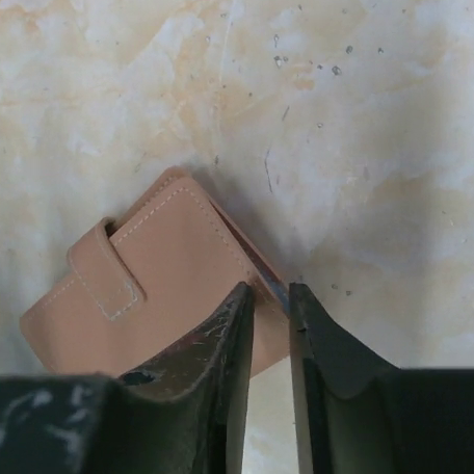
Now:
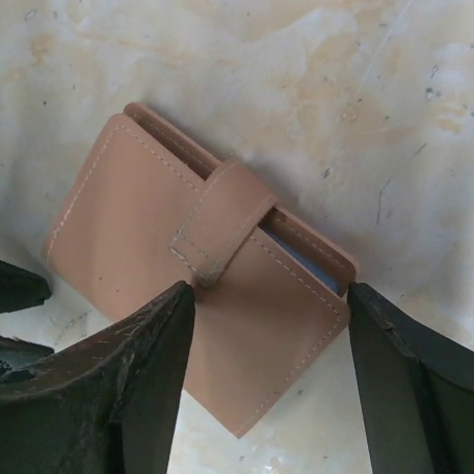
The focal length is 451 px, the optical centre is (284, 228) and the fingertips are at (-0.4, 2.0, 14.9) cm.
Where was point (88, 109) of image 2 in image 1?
[20, 165]
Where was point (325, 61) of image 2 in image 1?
[188, 62]
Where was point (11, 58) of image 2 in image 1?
out of view
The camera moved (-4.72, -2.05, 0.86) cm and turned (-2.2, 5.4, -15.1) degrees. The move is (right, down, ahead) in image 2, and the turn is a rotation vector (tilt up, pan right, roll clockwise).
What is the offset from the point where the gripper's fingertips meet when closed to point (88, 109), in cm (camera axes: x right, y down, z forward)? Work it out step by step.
Match in image 1: (20, 165)
Lens distortion: small
Corrected for the turn = (20, 165) rotated by (2.2, -5.4, 15.1) degrees = (-13, 66)
Parallax in x = -13 - 88 = -101 px
Pixels from centre = -13 - 284 = -297 px
Depth = (focal length * move right - pixels from centre * move ahead) / parallax = (451 * (-4.72) - (-297) * 0.86) / (-101) = (-2128.72 - (-255.42)) / (-101) = -1873.3 / (-101) = 18.5 cm
Right of the camera = (x - centre x) * depth / focal length = (88 - 284) * 18.5 / 451 = -8.0 cm
Down from the camera = (y - centre y) * depth / focal length = (109 - 228) * 18.5 / 451 = -4.9 cm
From the fingertips = (right, down, depth) - fingertips = (-8.0, -4.9, 18.5) - (-0.4, 2.0, 14.9) = (-7.6, -6.9, 3.6) cm
Between the fingers? no
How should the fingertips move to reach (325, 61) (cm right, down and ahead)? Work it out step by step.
Match in image 1: (188, 62)
Lens distortion: small
Corrected for the turn = (188, 62) rotated by (2.2, -5.4, 15.1) degrees = (192, 13)
Parallax in x = 192 - 325 = -133 px
Pixels from centre = 192 - 284 = -92 px
Depth = (focal length * move right - pixels from centre * move ahead) / parallax = (451 * (-4.72) - (-92) * 0.86) / (-133) = (-2128.72 - (-79.12)) / (-133) = -2049.6 / (-133) = 15.4 cm
Right of the camera = (x - centre x) * depth / focal length = (325 - 284) * 15.4 / 451 = 1.4 cm
Down from the camera = (y - centre y) * depth / focal length = (61 - 228) * 15.4 / 451 = -5.7 cm
From the fingertips = (right, down, depth) - fingertips = (1.4, -5.7, 15.4) - (-0.4, 2.0, 14.9) = (1.8, -7.7, 0.5) cm
Between the fingers? no
